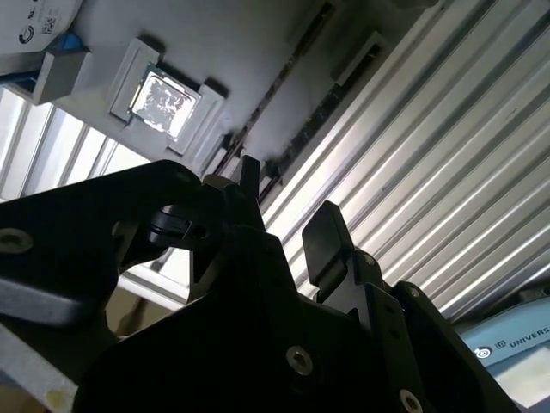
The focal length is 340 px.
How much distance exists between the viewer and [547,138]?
0.252 metres

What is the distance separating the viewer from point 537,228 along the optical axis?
0.957 ft

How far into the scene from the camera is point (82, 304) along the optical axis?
6.2cm

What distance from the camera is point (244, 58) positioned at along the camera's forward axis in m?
0.215

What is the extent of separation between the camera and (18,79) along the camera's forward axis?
184mm

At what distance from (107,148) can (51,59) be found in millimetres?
79

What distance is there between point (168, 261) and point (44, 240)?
0.248 metres

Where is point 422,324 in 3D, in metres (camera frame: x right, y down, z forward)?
(0.044, 0.035, 0.100)

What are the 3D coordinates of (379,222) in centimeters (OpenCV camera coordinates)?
(8.9, 1.4, 28.7)

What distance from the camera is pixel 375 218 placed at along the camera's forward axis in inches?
11.23

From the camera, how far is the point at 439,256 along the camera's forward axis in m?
0.306

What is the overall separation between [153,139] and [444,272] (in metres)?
0.277

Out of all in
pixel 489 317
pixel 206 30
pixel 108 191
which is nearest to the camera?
pixel 108 191

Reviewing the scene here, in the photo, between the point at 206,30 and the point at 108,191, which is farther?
the point at 206,30

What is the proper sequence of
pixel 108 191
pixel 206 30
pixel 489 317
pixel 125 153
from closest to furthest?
pixel 108 191, pixel 206 30, pixel 125 153, pixel 489 317

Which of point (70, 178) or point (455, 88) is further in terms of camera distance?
point (70, 178)

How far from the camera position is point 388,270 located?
0.314 metres

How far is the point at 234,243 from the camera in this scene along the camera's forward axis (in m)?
0.091

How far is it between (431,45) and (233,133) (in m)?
0.144

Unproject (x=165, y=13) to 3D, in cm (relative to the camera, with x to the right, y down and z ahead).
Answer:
(-6.6, -11.6, 20.3)

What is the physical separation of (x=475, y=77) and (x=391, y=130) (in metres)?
0.064

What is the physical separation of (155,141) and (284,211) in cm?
11.3

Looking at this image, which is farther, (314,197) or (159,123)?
(314,197)
